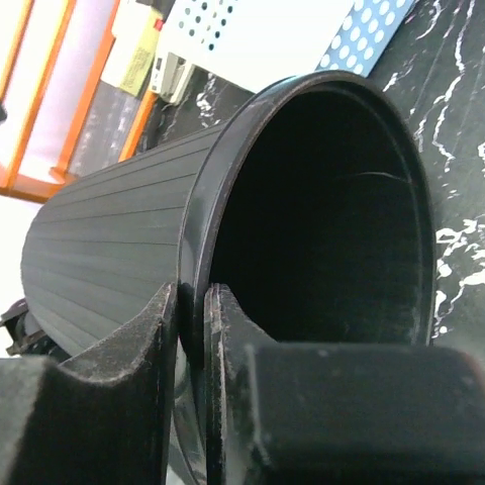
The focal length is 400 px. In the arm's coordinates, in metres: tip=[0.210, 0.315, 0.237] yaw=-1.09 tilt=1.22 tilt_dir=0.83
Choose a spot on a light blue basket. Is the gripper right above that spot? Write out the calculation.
Light blue basket: at (373, 20)
Spot straight below the gripper: (348, 305)
Error right in the picture: about 0.022 m
Error up in the picture: about 0.221 m
Picture right, in the arm's axes = (cos(yaw), sin(yaw)) = (cos(-1.09), sin(-1.09)) = (0.462, -0.887)
Picture up, in the arm's axes = (-sin(yaw), cos(yaw)) = (0.887, 0.462)
Move = error right * picture right + error up * picture up = 0.022 * (0.462, -0.887) + 0.221 * (0.887, 0.462) = (0.206, 0.083) m
Target = tip + move = (0.210, 0.315) + (0.206, 0.083) = (0.416, 0.398) m
Distance to move = sqrt(0.206^2 + 0.083^2) = 0.222 m
Lined up (within 0.02 m)? 0.222 >= 0.02, so no
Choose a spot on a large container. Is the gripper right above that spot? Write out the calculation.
Large container: at (294, 204)
Spot straight below the gripper: (348, 305)
Error right in the picture: about -0.019 m
Error up in the picture: about 0.064 m
Picture right, in the arm's axes = (cos(yaw), sin(yaw)) = (cos(-1.09), sin(-1.09)) = (0.462, -0.887)
Picture up, in the arm's axes = (-sin(yaw), cos(yaw)) = (0.887, 0.462)
Move = error right * picture right + error up * picture up = -0.019 * (0.462, -0.887) + 0.064 * (0.887, 0.462) = (0.048, 0.046) m
Target = tip + move = (0.210, 0.315) + (0.048, 0.046) = (0.258, 0.361) m
Distance to move = sqrt(0.048^2 + 0.046^2) = 0.066 m
Lined up (within 0.02 m)? 0.066 >= 0.02, so no
